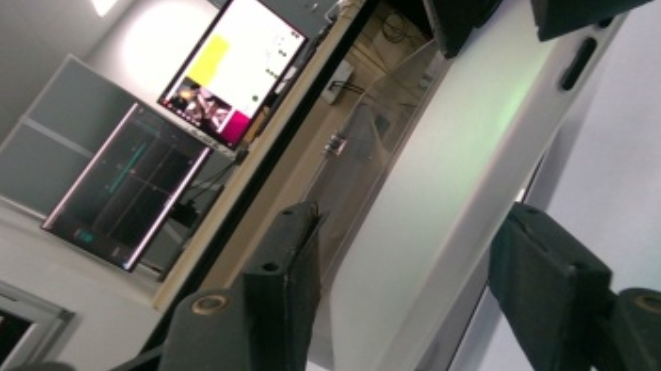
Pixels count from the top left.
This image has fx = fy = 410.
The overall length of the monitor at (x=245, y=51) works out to 1.9 ft.
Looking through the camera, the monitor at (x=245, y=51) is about 5.7 ft away.
